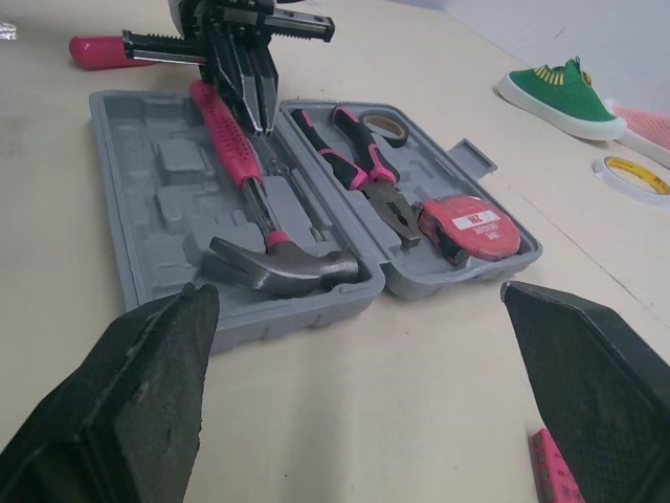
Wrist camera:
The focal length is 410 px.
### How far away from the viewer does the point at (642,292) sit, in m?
0.302

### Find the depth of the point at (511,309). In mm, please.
99

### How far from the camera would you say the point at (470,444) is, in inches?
7.0

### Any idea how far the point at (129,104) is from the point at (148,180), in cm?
7.3

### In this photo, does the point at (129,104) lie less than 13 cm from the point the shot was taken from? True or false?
False.

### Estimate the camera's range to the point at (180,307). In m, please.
0.077

